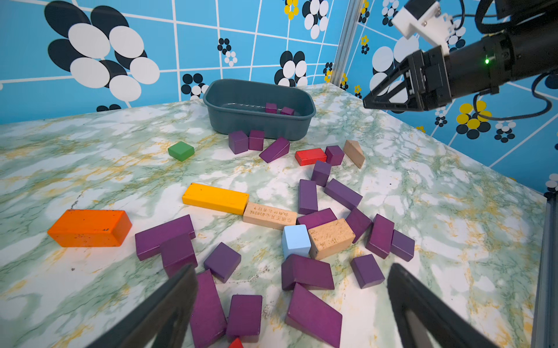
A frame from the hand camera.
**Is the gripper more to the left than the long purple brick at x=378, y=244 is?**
Yes

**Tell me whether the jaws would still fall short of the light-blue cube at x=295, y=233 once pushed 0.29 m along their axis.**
No

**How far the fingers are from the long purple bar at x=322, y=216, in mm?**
About 209 mm

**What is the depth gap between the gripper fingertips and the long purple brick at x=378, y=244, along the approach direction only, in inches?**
About 5.3 in

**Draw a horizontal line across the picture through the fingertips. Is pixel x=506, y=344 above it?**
No

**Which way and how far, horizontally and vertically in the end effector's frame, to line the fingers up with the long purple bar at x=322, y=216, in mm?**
52 mm right, 114 mm down

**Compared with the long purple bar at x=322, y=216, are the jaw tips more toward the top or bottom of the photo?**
Bottom

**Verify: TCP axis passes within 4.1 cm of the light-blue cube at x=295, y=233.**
No

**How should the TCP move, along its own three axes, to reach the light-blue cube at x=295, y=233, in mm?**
9 mm right, 100 mm down, 122 mm forward

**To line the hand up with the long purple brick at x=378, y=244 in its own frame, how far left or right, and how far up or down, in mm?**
127 mm right, 132 mm down

